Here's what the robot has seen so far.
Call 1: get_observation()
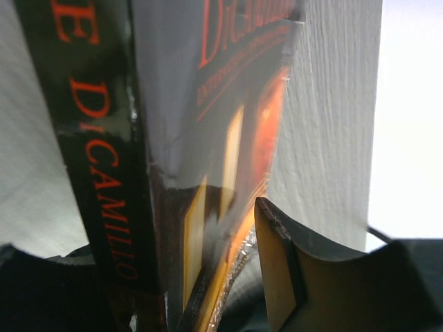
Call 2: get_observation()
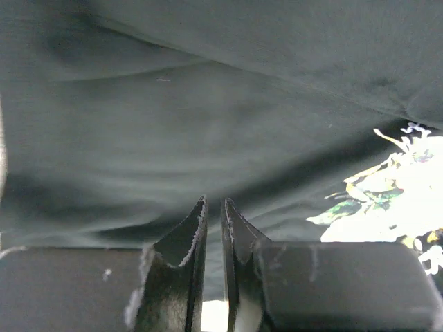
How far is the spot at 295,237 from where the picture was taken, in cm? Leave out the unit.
25.2
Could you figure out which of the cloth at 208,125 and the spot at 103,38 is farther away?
cloth at 208,125
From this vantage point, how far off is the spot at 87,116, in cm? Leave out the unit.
15.4
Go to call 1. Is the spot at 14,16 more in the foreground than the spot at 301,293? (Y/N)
N
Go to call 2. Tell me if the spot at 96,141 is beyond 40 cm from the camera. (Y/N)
N
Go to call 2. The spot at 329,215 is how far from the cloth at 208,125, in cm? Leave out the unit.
14.3
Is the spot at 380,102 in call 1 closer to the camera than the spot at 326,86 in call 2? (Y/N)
N
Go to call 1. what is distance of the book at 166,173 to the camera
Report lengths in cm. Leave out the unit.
5.5
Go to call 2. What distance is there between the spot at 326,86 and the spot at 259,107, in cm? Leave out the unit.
4.0
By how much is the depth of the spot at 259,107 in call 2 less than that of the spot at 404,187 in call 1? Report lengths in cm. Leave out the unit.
14.8
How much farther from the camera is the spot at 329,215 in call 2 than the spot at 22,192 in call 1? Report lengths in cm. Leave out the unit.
10.4
